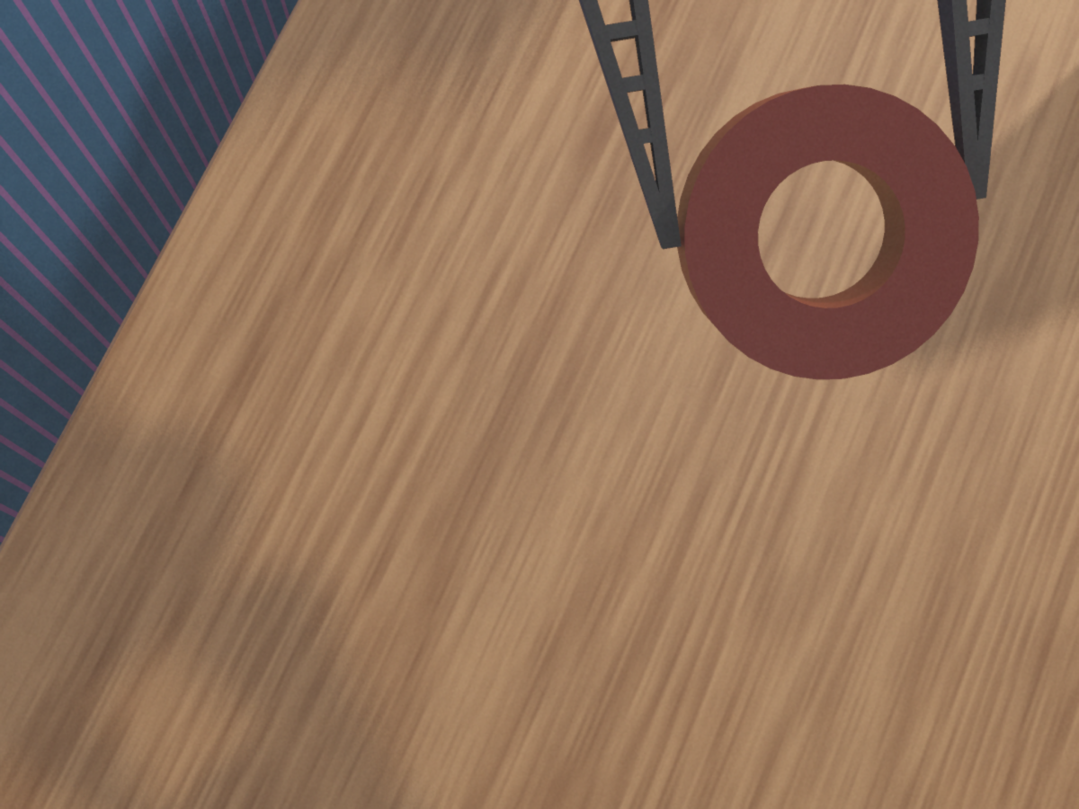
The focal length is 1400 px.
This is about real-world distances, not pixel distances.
distance between the spot at (795, 800) and the spot at (490, 496) ... 5.5 in
nearer the camera, the spot at (617, 99) or the spot at (514, 502) ... the spot at (617, 99)
lens-to-spot at (795, 800) distance ... 17.9 in
greater camera distance (the spot at (1003, 8), the spot at (474, 604)) ... the spot at (474, 604)
the spot at (158, 227) depth value ... 52.2 in
